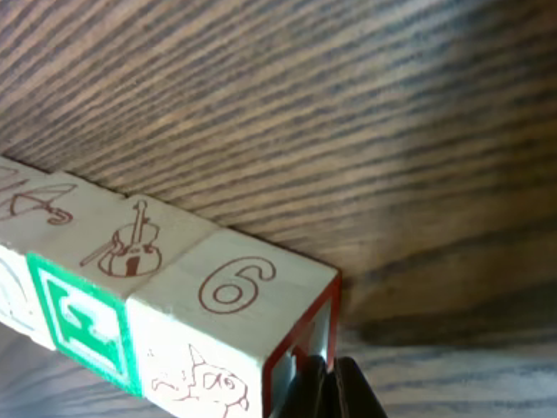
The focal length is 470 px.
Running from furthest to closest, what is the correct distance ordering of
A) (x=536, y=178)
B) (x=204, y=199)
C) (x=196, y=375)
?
(x=204, y=199), (x=196, y=375), (x=536, y=178)

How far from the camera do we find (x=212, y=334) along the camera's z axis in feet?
0.27

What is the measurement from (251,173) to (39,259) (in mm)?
48

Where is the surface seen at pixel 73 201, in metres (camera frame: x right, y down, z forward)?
(-0.052, -0.002, 0.124)

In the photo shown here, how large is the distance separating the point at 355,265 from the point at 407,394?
3.4 centimetres

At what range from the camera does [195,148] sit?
0.343 feet

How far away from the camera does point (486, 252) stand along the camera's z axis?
0.249ft

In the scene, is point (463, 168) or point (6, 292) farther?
point (6, 292)

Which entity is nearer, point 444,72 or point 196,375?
point 444,72

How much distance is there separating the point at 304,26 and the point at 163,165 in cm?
5.2

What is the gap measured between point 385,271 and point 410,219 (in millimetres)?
13

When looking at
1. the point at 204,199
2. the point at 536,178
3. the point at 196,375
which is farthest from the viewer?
the point at 204,199

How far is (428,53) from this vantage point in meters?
0.07

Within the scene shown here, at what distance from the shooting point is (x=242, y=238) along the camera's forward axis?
0.348 ft

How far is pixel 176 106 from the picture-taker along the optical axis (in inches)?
4.02

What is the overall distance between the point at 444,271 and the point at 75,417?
217mm

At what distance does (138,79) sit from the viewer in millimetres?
105

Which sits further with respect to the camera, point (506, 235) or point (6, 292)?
point (6, 292)

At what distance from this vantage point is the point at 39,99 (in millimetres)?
130

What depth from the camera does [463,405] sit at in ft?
0.31

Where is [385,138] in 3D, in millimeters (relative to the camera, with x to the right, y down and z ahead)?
(18, -12, 77)

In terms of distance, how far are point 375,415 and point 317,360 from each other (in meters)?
0.02

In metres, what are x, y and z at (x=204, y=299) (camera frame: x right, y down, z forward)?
(-0.014, 0.017, 0.090)
